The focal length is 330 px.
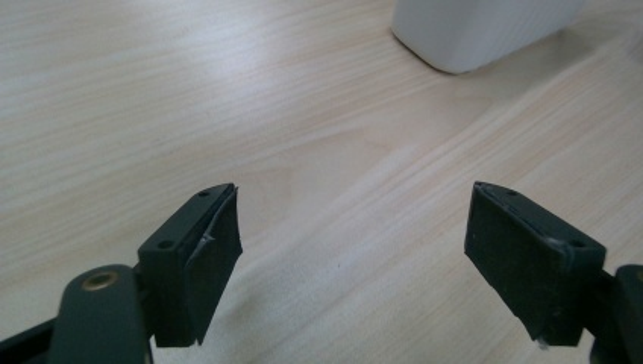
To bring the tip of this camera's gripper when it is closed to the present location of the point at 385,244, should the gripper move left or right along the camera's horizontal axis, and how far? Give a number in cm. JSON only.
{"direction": "right", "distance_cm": 1.8}

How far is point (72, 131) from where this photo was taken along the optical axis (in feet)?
0.52

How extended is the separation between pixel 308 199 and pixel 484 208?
0.08m

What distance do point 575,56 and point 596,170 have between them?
0.347ft

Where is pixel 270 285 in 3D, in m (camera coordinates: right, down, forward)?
(-0.020, 0.041, 0.129)

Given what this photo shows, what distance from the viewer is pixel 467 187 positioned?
0.16m

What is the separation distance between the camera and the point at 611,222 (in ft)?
0.53

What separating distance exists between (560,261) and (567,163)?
5.83 inches

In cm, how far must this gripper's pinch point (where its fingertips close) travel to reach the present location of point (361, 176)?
4.9

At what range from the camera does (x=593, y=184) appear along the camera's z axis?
6.84 inches

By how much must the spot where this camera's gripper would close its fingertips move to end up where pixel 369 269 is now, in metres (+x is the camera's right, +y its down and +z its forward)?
(0.010, 0.029, 0.023)

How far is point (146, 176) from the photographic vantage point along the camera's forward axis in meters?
0.15

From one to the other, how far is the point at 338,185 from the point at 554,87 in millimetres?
169

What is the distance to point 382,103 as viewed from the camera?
0.19 meters

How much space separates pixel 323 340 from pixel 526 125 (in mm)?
167

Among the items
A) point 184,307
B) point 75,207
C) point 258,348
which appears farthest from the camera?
point 75,207

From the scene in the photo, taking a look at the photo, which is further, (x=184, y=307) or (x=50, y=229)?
(x=50, y=229)

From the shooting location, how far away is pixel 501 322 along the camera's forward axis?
13.0 centimetres

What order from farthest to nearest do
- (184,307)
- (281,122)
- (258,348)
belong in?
(281,122)
(258,348)
(184,307)

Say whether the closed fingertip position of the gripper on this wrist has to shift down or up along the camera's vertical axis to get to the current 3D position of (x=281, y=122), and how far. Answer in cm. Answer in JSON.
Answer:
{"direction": "up", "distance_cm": 3.9}

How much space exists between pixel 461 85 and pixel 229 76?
0.14 meters

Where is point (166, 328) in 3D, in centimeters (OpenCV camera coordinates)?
(-3.3, 3.1, 6.8)

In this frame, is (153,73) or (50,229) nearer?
(50,229)

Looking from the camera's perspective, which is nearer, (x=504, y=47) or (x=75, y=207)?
(x=75, y=207)

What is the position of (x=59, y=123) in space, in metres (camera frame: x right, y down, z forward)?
(-0.129, -0.029, 0.161)

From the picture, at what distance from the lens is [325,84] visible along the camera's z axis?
194 millimetres

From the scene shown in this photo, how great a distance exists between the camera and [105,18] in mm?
209
